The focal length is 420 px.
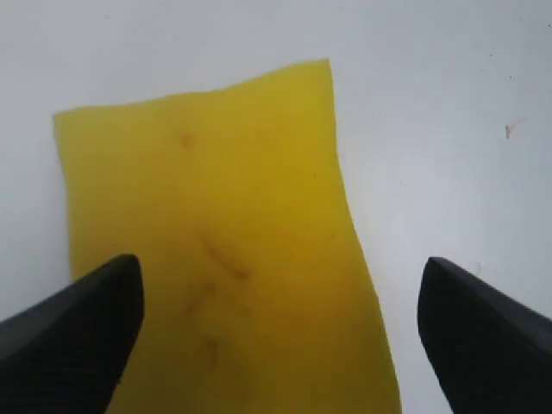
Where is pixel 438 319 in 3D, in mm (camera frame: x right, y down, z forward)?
(42, 34, 111)

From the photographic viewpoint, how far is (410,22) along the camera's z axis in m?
0.222

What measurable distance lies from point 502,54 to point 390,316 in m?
0.143

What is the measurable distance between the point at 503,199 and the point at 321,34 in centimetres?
12.3

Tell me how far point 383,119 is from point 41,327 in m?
0.177

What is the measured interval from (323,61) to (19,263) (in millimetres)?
182

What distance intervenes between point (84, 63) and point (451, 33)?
0.192 meters

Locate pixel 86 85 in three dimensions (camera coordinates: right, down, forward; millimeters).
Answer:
(-99, -54, 224)

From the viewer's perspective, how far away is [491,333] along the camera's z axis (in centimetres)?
8.7

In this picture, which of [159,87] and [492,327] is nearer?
[492,327]

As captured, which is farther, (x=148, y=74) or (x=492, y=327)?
(x=148, y=74)

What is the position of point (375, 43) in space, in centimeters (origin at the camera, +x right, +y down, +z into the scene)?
(5.2, -7.6, 22.1)

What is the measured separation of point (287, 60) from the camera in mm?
222

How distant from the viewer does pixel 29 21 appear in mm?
231

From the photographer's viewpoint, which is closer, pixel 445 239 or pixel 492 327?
pixel 492 327

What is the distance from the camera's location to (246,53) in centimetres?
22.4

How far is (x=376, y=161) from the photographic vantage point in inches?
8.26

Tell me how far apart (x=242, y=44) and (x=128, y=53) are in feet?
0.198

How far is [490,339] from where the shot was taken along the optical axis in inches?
3.43

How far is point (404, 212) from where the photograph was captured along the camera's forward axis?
0.677ft

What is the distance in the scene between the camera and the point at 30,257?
212 millimetres
